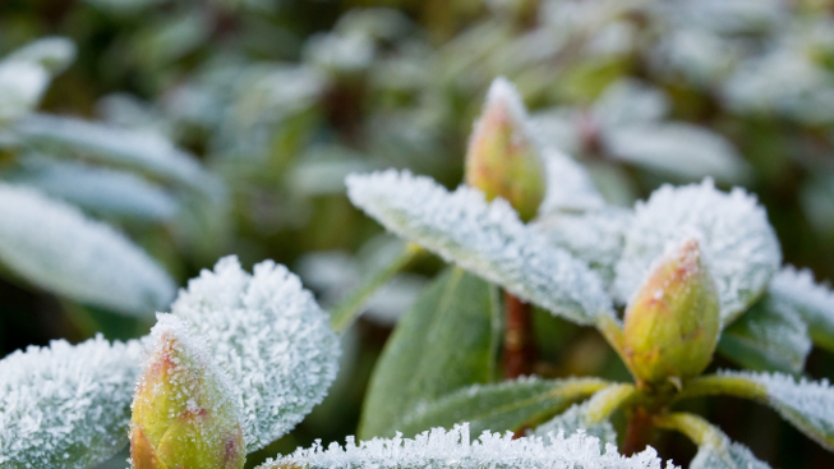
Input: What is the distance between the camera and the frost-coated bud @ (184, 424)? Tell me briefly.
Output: Looking through the camera, the frost-coated bud @ (184, 424) is about 14.2 centimetres away.
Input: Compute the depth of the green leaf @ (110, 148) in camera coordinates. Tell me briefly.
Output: The range from the camera to the green leaf @ (110, 148) is 29.7 centimetres.
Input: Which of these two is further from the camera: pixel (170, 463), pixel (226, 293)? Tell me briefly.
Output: Looking at pixel (170, 463) and pixel (226, 293), the one further back is pixel (226, 293).
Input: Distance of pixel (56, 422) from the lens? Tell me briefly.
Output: Along the camera's viewing axis, pixel (56, 422) is 16.2 centimetres out.
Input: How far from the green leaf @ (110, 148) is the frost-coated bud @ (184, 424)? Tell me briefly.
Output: The distance separating the frost-coated bud @ (184, 424) and the green leaf @ (110, 148) is roughly 17.3 centimetres.
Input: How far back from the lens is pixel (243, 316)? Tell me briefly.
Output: From the viewpoint of this photo, pixel (243, 316) is 17.0 centimetres away.
